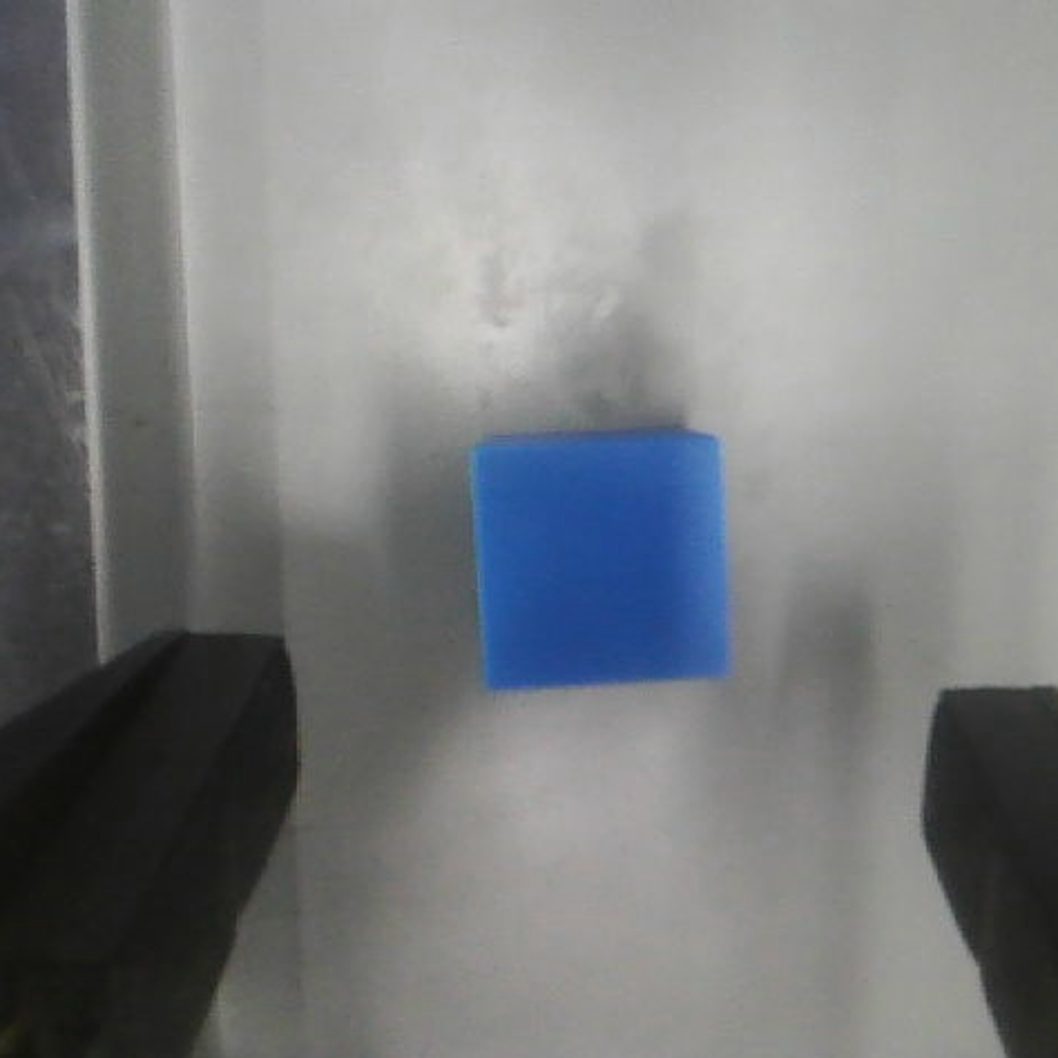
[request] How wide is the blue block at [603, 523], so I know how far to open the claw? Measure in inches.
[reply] I'd say 1.4 in.
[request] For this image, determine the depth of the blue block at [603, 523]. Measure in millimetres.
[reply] Estimated at 154 mm.
